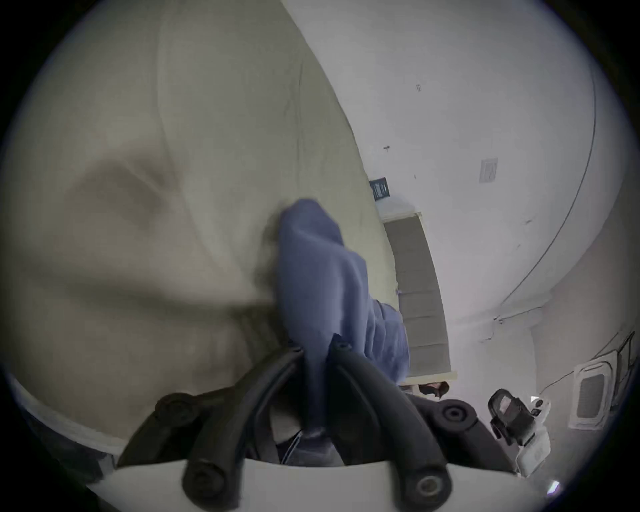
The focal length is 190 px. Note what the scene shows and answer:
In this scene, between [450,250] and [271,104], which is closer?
[271,104]

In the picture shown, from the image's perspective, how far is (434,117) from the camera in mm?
790

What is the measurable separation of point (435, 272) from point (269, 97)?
4.070ft

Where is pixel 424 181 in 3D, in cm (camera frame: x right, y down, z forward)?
(76.3, -55.4, 118.8)

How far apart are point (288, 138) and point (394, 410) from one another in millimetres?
224

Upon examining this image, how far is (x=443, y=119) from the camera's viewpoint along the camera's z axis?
0.782 meters

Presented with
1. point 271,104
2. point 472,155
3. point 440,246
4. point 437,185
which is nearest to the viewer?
point 271,104

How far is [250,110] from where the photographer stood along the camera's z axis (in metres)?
0.114

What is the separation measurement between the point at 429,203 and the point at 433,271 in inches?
24.25

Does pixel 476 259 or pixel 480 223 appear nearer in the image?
pixel 480 223

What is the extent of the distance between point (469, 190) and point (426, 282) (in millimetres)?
891

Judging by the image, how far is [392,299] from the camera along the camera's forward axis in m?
0.846

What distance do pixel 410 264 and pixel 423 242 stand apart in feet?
0.699

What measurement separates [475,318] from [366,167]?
446.1 cm

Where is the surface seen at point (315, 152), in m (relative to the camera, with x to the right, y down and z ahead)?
(-0.007, -0.150, 0.246)

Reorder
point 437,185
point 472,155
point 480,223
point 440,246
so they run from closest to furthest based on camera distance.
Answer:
point 472,155 → point 437,185 → point 480,223 → point 440,246

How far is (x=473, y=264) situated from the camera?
6.406 ft

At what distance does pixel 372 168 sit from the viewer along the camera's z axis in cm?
116.5

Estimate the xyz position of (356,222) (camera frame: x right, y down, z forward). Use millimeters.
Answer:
(86, -82, 437)

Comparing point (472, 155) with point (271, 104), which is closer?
point (271, 104)

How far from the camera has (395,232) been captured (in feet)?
4.398

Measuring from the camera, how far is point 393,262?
1.125 m

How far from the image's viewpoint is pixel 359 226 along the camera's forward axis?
0.464 m
